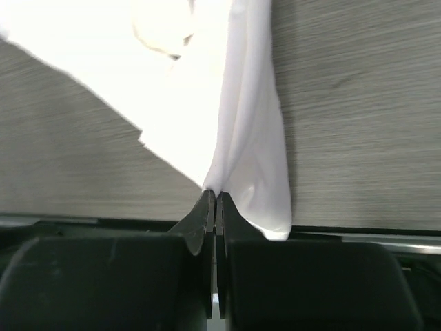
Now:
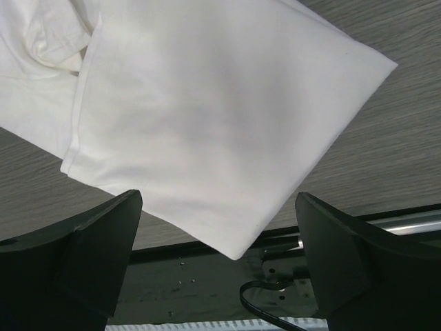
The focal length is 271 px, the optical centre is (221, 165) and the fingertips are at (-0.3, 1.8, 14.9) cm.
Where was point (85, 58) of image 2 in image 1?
[186, 45]
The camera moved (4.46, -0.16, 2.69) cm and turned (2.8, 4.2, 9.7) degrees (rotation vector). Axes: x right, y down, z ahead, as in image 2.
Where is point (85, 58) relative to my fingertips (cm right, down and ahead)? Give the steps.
Match in image 1: (186, 45)
Lens distortion: small
Corrected for the turn = (186, 45) rotated by (-2.8, -4.2, -9.7) degrees = (148, 68)
Parallax in x = 148 - 85 = 63 px
Pixels from centre = 148 - 221 = -73 px
Depth = (focal length * move right - pixels from centre * move ahead) / parallax = (271 * 4.46 - (-73) * 2.69) / 63 = (1208.66 - (-196.37)) / 63 = 1405.03 / 63 = 22.3 cm
Right of the camera ~ -11.3 cm
Down from the camera ~ -8.9 cm
From the fingertips = (right, down, depth) - fingertips = (-11.3, -8.9, 22.3) - (-0.3, 1.8, 14.9) = (-11.0, -10.7, 7.4) cm
Would the fingertips close on that exact spot? no
